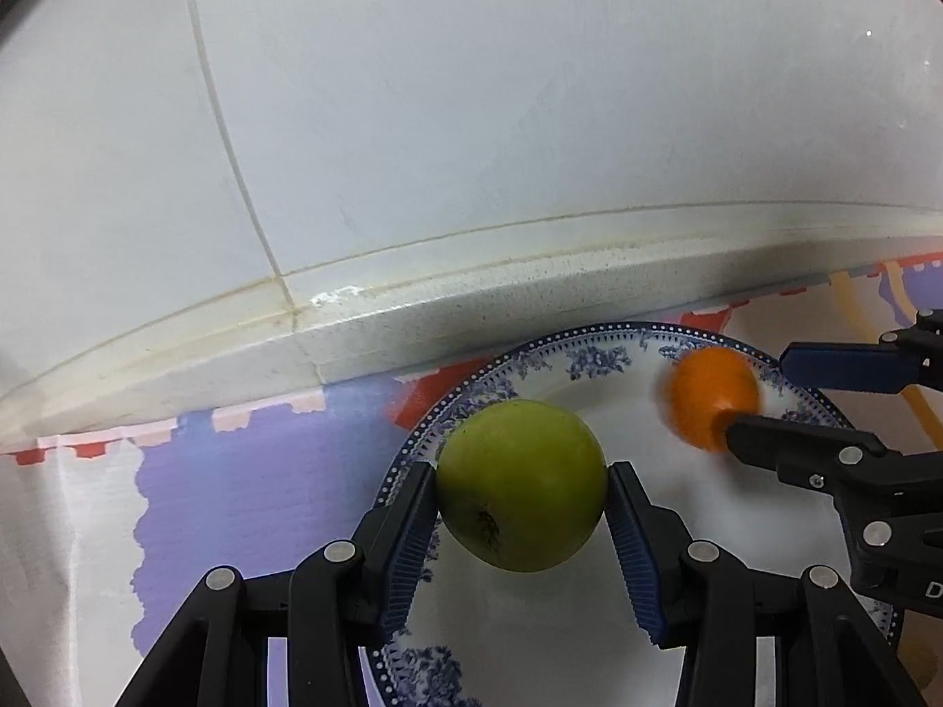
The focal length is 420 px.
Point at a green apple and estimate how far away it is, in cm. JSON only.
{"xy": [523, 484], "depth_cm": 9.5}
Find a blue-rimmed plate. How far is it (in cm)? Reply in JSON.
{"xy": [511, 680], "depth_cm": 10.9}
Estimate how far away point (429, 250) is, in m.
0.166
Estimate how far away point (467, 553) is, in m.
0.136
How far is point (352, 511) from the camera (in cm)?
14.8
